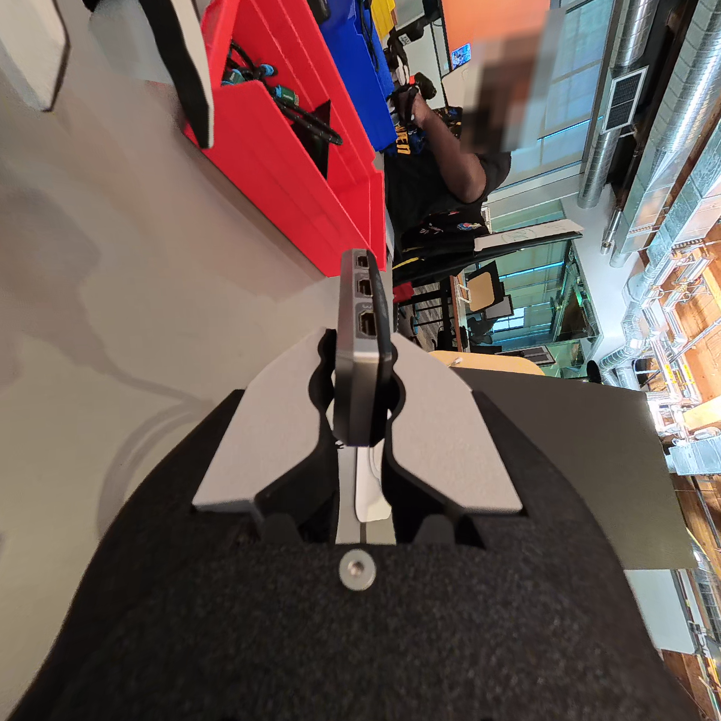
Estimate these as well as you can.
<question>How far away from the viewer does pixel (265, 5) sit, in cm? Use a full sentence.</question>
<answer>The distance from the camera to pixel (265, 5) is 34 cm.</answer>
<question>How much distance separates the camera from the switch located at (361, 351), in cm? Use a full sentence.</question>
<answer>The distance from the camera to the switch located at (361, 351) is 9 cm.</answer>
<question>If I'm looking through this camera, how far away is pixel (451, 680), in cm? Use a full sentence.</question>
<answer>Pixel (451, 680) lies at roughly 4 cm from the camera.</answer>
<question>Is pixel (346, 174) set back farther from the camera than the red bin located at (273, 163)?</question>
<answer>Yes</answer>
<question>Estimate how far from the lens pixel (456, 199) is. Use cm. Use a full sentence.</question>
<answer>Pixel (456, 199) sits 118 cm from the camera.</answer>
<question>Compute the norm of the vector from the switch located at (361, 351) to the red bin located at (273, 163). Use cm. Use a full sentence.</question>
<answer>As the crow flies, the switch located at (361, 351) to the red bin located at (273, 163) is 31 cm.</answer>
